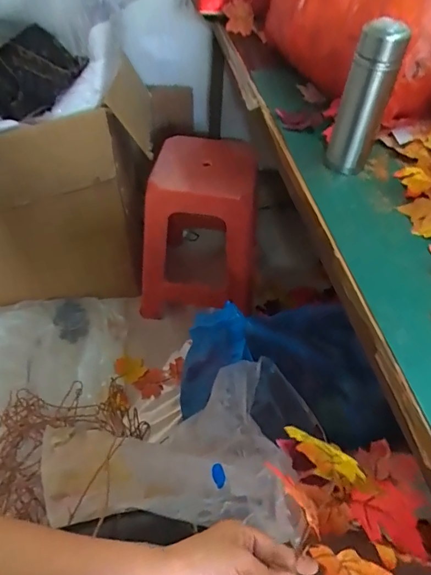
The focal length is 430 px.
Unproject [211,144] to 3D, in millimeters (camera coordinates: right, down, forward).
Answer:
(-10, -397, 1189)

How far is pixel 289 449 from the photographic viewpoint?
0.58m

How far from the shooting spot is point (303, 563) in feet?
1.28

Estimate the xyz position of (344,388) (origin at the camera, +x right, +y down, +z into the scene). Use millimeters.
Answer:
(309, 240, 1018)

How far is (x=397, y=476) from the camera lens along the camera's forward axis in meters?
0.57

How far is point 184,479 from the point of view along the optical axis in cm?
61.6

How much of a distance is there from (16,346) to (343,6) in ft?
3.84

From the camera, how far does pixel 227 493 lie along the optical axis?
0.56 m

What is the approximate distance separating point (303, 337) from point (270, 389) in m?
0.19

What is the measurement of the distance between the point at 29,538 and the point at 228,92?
4.454 feet

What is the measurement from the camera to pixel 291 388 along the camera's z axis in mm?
929

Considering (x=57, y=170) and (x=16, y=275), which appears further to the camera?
(x=16, y=275)

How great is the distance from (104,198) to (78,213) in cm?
10.5

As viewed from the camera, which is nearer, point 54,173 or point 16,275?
point 54,173

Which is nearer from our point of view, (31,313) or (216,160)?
(216,160)

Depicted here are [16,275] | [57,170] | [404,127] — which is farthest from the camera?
[16,275]

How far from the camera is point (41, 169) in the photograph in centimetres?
99.3

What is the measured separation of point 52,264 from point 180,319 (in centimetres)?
47.9

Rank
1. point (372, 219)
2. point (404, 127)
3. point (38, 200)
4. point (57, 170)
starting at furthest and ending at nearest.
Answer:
point (38, 200)
point (57, 170)
point (404, 127)
point (372, 219)

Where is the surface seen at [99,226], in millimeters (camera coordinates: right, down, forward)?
(-355, -188, 1309)

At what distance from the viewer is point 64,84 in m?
1.03

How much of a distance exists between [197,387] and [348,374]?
1.217ft

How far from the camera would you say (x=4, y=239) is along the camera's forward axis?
1286 millimetres
